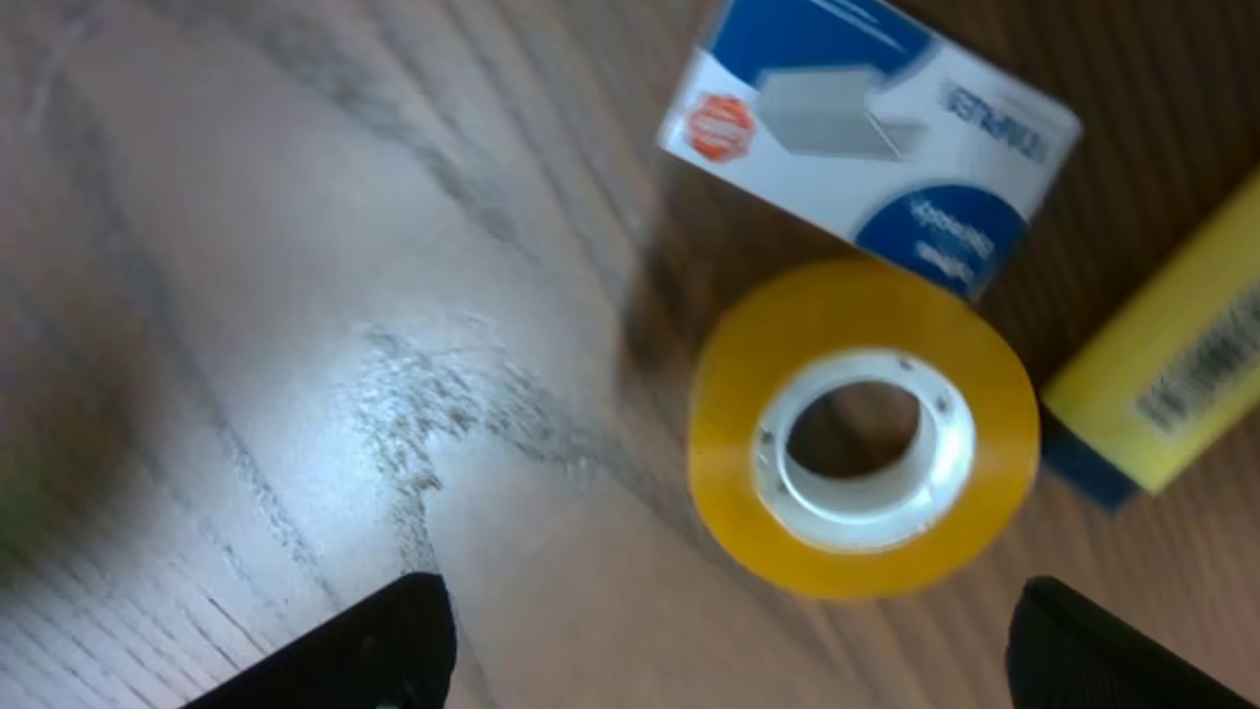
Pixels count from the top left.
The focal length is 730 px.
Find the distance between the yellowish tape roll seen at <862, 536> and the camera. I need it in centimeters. 11.9 cm.
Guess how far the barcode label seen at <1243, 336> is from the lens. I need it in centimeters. 11.1 cm.
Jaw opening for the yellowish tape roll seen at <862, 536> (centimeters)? 5.3 cm.
